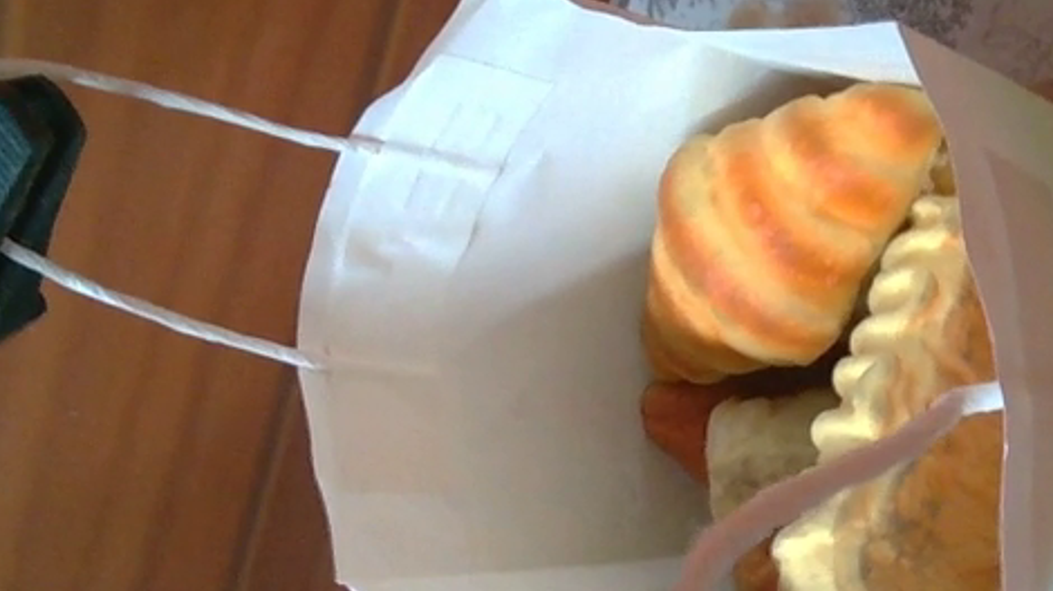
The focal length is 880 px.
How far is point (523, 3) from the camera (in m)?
0.23
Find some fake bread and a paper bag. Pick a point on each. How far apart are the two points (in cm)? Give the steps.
Fake bread: at (785, 204), depth ≈ 25.0 cm
Paper bag: at (496, 484), depth ≈ 30.5 cm
Offset across the image ≈ 12.4 cm
Depth offset = 30.5 - 25.0 = 5.5 cm
Total distance = √(offset across the image² + depth offset²) = √(12.4² + 5.5²) = 13.6 cm
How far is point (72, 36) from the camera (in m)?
0.46
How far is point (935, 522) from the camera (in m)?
0.21
